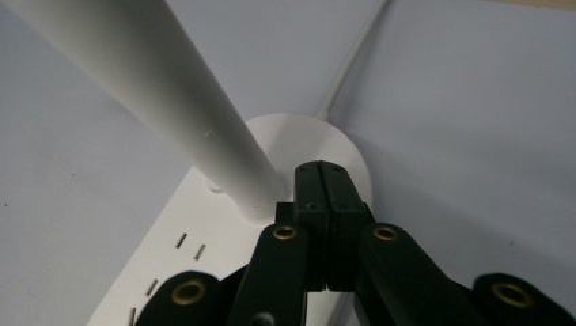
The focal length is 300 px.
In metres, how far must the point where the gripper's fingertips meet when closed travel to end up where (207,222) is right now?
0.058

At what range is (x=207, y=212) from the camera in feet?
0.466

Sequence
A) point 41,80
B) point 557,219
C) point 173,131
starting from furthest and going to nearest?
point 41,80 > point 557,219 > point 173,131

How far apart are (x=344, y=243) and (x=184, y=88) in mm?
52

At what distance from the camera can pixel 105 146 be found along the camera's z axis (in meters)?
0.226

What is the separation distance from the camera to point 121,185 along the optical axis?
204 mm

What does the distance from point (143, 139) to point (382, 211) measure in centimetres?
17.4

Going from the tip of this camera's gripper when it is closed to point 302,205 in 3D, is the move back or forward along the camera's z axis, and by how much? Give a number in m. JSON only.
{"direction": "back", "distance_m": 0.036}

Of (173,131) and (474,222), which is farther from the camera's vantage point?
(474,222)

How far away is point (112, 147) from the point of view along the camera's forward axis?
0.733 ft

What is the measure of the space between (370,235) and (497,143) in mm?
122

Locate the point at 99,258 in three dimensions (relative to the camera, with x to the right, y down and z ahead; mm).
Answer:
(-116, 60, 182)

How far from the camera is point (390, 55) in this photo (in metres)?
0.191

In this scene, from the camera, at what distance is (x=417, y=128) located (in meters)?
0.164

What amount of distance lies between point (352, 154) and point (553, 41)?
13.7 centimetres

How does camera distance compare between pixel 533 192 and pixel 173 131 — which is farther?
pixel 533 192

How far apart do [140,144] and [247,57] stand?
0.103 metres

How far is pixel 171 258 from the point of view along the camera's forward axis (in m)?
0.136

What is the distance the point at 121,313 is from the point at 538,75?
0.788 feet

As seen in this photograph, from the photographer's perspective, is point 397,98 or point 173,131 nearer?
point 173,131

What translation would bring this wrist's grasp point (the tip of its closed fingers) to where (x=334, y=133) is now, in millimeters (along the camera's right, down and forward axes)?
(14, -21, 31)

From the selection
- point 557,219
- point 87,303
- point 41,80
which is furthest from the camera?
point 41,80

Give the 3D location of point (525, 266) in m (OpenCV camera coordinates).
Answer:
(0.101, 0.044, 0.124)

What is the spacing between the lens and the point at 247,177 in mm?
97

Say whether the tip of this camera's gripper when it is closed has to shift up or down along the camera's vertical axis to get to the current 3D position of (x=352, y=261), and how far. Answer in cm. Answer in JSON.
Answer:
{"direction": "down", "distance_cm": 1.8}

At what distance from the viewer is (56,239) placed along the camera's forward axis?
198mm

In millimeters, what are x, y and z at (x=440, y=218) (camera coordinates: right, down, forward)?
(74, 27, 141)
